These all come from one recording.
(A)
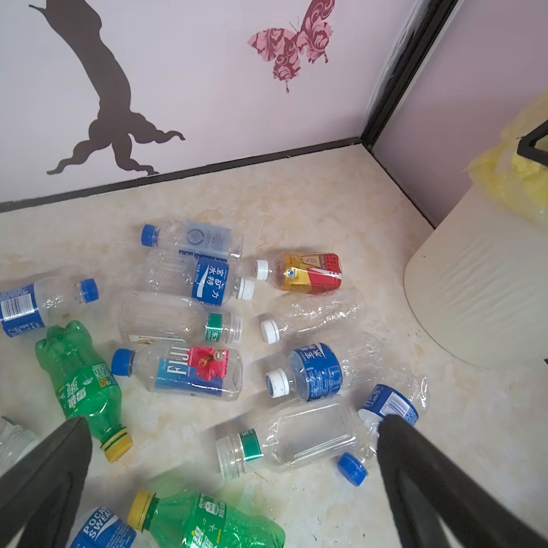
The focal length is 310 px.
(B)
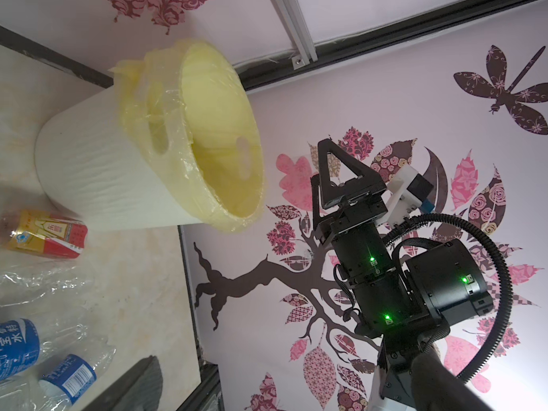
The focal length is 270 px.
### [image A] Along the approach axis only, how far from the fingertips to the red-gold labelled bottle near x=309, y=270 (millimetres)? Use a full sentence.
Measured along the approach axis, the fingertips are short of the red-gold labelled bottle near x=309, y=270 by 353 mm.

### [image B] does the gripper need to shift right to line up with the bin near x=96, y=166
no

